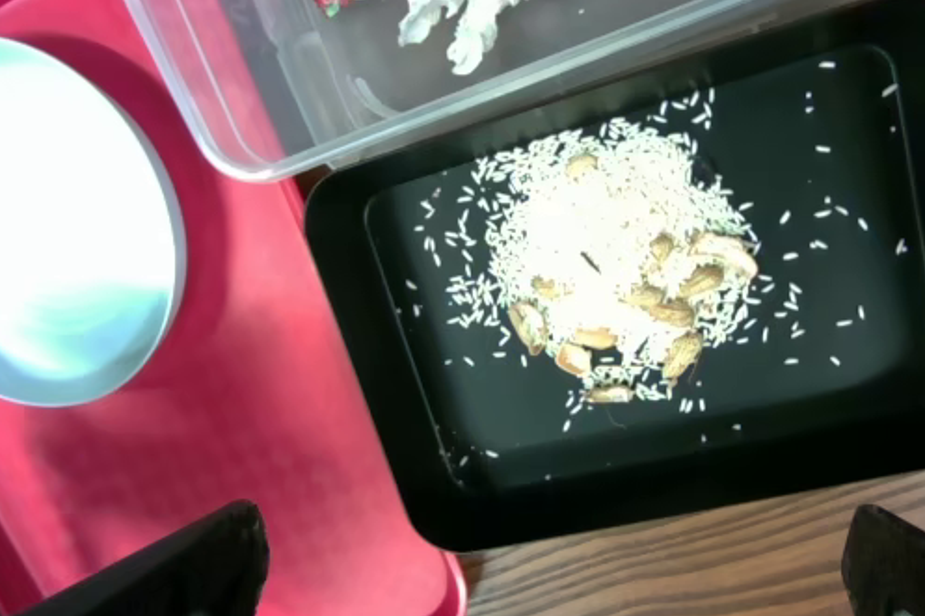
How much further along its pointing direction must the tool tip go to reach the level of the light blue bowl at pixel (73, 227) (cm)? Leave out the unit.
22.9
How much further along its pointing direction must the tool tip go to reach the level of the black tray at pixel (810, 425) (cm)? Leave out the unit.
16.9
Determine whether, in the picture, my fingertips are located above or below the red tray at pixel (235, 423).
below
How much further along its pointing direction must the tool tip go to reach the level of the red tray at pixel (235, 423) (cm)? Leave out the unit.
20.2
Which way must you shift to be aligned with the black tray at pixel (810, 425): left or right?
right
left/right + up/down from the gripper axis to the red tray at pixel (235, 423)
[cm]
left: 17.7, down: 12.3
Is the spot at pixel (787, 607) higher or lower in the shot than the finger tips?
lower
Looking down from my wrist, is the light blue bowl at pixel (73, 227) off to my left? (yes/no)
yes
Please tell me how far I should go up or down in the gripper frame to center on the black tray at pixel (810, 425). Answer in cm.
down: 9.8
